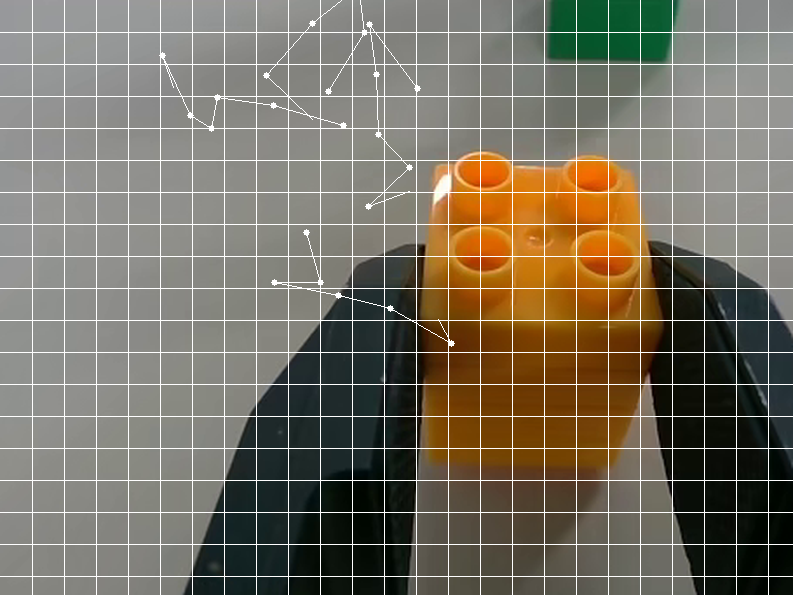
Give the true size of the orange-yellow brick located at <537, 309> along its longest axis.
4.4 centimeters

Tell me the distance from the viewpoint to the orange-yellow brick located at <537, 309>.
8.6 centimeters

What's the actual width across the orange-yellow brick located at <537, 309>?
3.0 centimeters

